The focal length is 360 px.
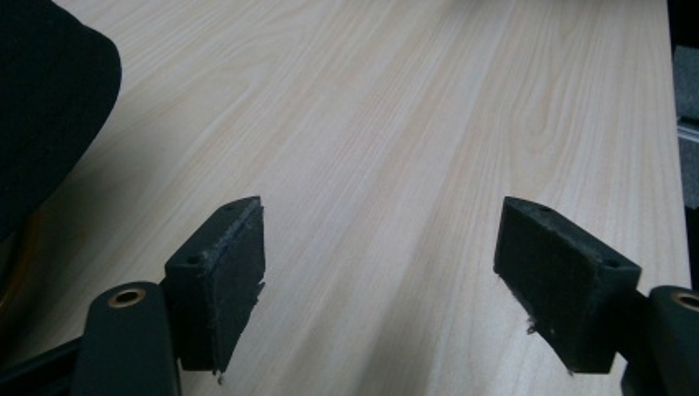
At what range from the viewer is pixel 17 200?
0.090m

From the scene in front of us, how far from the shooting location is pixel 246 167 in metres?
0.174

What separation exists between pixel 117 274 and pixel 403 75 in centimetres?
18.1

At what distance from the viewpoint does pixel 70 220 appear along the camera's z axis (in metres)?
0.156

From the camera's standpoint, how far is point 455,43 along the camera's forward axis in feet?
0.782

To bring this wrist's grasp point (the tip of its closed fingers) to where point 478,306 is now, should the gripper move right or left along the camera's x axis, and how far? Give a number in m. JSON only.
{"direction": "right", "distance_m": 0.040}

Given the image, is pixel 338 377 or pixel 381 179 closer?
pixel 338 377

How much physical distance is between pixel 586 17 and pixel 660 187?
6.25 inches

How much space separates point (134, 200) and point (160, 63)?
0.104 meters

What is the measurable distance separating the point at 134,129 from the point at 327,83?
109 millimetres

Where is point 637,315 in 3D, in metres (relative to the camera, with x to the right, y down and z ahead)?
(0.053, 0.022, 0.065)

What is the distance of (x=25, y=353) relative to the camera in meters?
0.123

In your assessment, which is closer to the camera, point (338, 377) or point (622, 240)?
point (338, 377)

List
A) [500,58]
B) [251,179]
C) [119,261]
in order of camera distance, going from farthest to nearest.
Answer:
[500,58] > [251,179] > [119,261]

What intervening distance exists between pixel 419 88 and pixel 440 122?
0.030m

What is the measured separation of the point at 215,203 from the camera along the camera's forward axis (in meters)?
0.162

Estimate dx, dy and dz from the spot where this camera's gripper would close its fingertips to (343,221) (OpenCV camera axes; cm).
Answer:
(-1.3, 0.4, 4.5)

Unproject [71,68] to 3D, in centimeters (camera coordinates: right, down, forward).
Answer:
(-8.7, -4.0, 11.1)

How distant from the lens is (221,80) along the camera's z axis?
0.697 feet

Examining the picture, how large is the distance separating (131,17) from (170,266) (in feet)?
0.860

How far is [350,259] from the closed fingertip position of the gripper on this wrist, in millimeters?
41

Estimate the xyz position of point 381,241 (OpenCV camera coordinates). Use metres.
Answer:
(0.014, 0.019, 0.152)

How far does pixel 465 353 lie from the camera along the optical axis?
0.127m

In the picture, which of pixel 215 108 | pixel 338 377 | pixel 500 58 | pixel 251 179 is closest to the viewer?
pixel 338 377

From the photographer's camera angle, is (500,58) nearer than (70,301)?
No

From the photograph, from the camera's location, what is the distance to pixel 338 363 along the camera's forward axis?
12.4 centimetres

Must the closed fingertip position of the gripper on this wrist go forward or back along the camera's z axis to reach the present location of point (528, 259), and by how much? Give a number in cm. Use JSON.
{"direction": "back", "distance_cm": 2.9}
